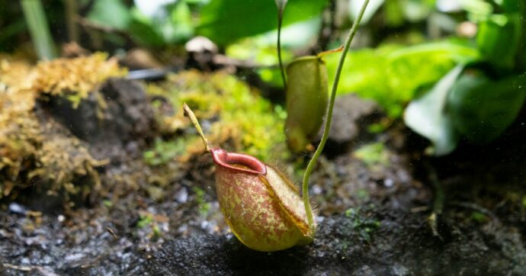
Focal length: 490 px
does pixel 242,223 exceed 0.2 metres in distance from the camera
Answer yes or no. Yes.
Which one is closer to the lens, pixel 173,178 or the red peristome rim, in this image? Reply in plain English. From the camera's viewpoint, the closer of pixel 173,178 and the red peristome rim is the red peristome rim.
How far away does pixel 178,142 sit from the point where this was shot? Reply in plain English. In camera coordinates, pixel 178,142 has a depth of 0.399 metres.
